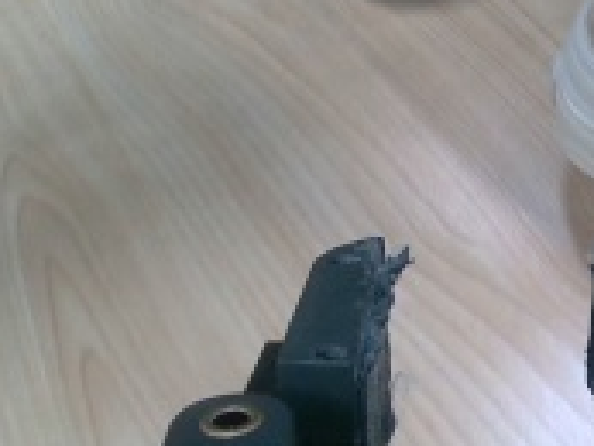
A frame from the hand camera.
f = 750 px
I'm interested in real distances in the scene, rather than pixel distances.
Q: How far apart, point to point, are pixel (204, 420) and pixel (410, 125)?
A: 22.9 centimeters
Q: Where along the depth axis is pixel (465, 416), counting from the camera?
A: 21.3 centimeters
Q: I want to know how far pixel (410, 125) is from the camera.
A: 28.9 centimeters
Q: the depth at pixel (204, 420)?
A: 7.4 centimeters
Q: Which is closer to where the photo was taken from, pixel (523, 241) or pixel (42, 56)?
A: Pixel (523, 241)
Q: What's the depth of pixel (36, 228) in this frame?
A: 31.9 centimeters
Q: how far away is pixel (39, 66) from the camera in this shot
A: 38.6 centimeters
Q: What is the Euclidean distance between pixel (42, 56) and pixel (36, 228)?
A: 11.1 centimeters
